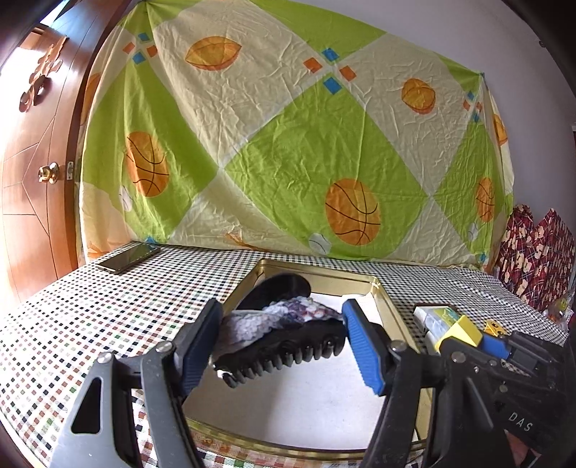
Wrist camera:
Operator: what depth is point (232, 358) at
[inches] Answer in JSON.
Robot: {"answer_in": 3.6}
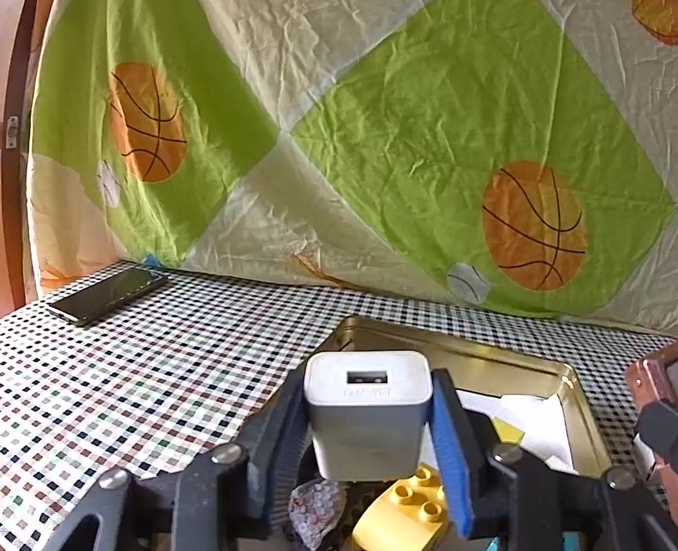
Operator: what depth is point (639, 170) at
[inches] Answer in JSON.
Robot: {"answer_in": 15.0}
